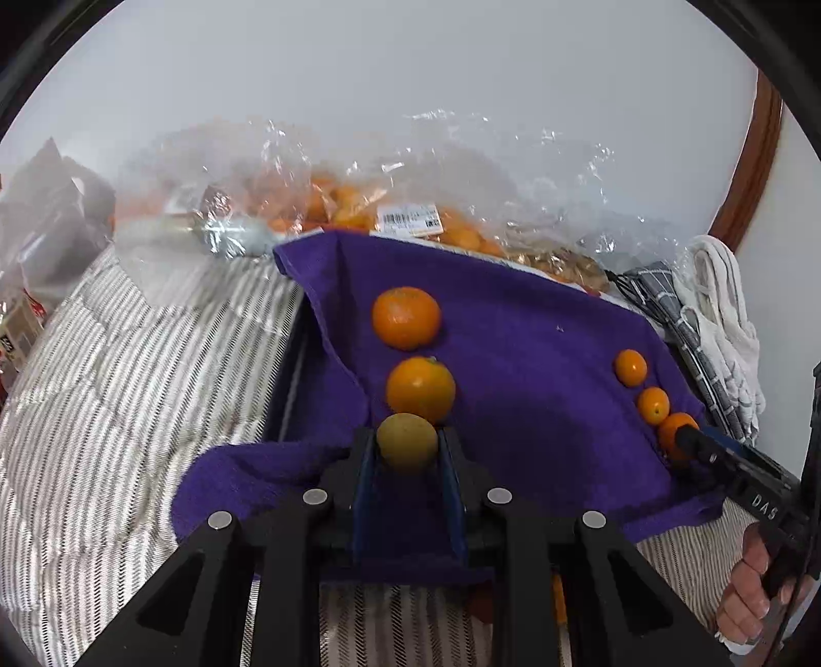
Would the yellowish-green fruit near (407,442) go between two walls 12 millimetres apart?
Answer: No.
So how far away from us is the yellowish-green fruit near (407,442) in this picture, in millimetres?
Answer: 108 millimetres.
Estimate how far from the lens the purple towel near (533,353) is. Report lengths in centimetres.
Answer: 22.2 centimetres.
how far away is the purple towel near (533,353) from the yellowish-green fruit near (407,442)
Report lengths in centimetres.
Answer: 15.2 centimetres.
